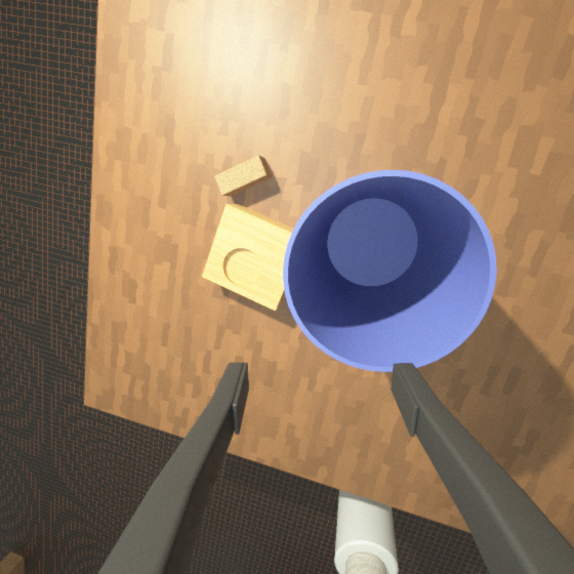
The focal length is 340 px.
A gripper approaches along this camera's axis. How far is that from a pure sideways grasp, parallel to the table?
around 72 deg
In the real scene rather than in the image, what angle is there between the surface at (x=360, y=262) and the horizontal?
around 0 deg
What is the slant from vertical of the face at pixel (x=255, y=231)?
around 90 deg
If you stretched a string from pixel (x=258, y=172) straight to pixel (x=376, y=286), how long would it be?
around 19.1 cm
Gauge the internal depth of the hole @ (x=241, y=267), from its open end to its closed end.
around 0.6 cm
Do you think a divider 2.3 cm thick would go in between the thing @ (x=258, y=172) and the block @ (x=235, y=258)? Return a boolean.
false
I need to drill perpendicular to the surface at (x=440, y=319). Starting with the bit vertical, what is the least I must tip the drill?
around 89 deg
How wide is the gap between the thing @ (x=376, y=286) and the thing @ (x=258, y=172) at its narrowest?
around 8.5 cm
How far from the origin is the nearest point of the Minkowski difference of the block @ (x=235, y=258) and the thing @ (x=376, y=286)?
around 1.5 cm
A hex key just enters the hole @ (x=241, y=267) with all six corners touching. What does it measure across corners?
around 4.7 cm
